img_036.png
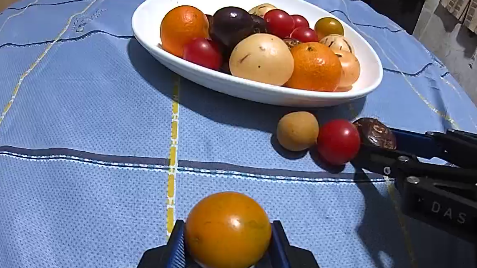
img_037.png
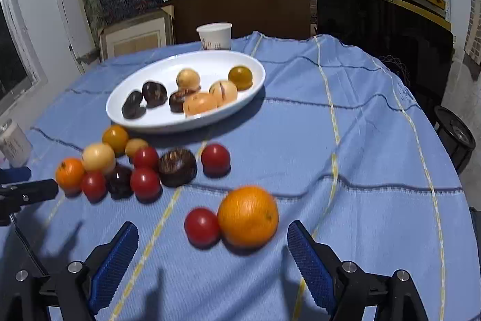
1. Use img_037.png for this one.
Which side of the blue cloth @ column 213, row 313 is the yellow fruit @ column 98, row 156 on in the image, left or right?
left
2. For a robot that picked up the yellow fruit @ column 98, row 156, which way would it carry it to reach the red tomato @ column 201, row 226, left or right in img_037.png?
right
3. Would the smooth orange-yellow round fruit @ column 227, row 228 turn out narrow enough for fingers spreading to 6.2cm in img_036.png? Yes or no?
Yes
